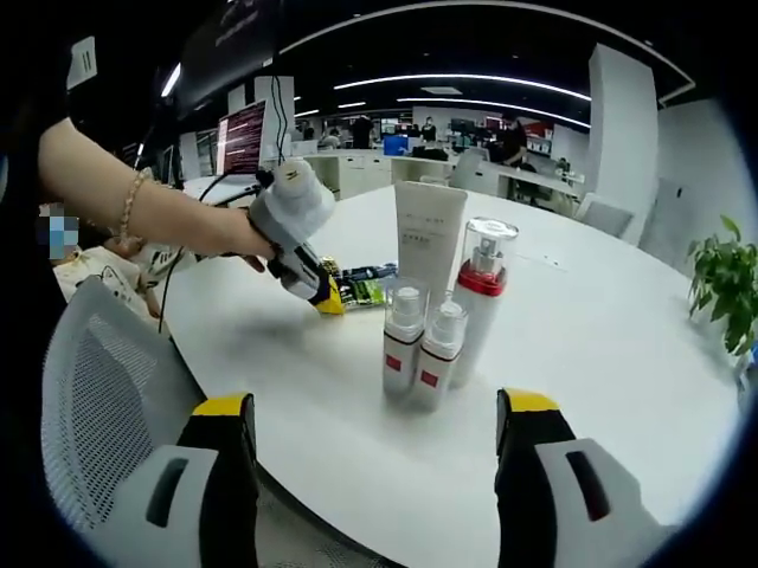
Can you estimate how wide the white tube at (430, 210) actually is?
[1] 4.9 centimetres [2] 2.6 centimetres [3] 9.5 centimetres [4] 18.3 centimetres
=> [1] 4.9 centimetres
